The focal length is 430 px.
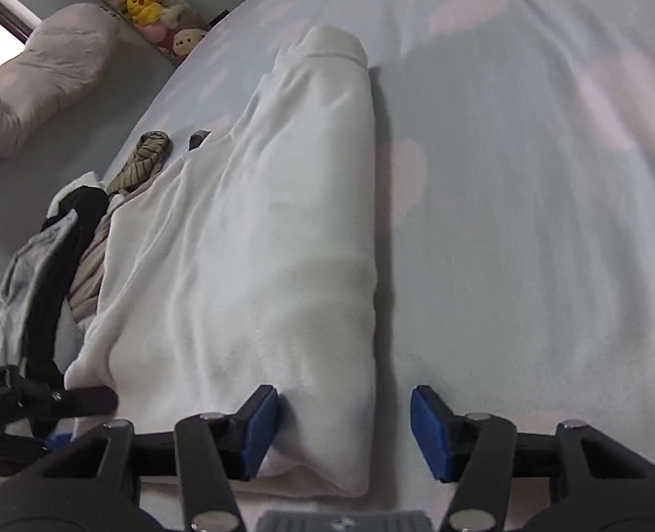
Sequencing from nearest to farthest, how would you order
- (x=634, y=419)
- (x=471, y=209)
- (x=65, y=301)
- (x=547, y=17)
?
(x=634, y=419) → (x=471, y=209) → (x=547, y=17) → (x=65, y=301)

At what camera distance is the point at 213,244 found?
25.6 cm

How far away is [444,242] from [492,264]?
1.05 inches

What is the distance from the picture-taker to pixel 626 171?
143 mm

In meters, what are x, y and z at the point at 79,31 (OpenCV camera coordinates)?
(-1.043, -0.996, 1.414)

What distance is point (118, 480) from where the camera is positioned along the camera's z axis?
62 millimetres

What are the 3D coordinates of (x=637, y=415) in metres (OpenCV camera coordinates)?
(0.094, 0.044, 0.101)

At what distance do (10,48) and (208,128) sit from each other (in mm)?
1858

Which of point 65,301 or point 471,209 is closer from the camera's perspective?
point 471,209

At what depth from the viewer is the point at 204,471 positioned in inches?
2.75

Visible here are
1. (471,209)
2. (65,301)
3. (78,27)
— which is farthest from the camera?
(78,27)

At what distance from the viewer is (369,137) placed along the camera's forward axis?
0.781 ft

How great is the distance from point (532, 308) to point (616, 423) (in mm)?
53

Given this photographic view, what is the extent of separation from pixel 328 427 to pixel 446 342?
5.9 centimetres

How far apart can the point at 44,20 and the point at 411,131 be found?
2.01 meters

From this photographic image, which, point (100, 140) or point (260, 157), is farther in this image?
point (100, 140)

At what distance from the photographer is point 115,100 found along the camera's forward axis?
1.68 metres

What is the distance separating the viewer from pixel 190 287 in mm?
245

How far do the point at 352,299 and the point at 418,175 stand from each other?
3.17 inches

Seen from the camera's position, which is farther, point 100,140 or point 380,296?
point 100,140

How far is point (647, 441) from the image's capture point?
0.10 metres

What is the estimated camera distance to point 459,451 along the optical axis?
8.8cm

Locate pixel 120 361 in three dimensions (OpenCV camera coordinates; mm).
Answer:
(-132, 59, 250)
